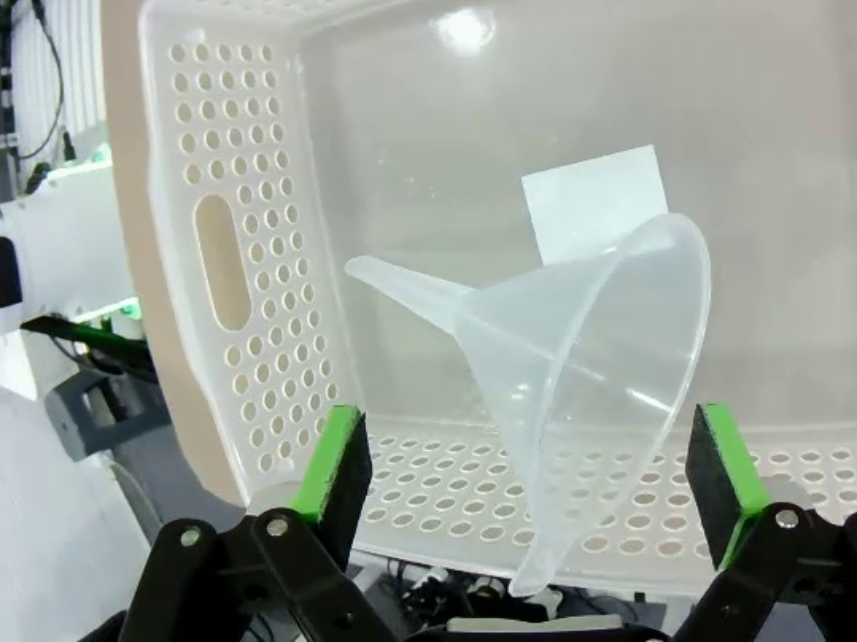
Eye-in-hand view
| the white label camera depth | 207 millimetres |
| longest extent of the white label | 51 millimetres |
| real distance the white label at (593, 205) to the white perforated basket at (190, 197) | 151 millimetres |
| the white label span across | 32 millimetres |
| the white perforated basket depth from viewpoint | 194 millimetres |
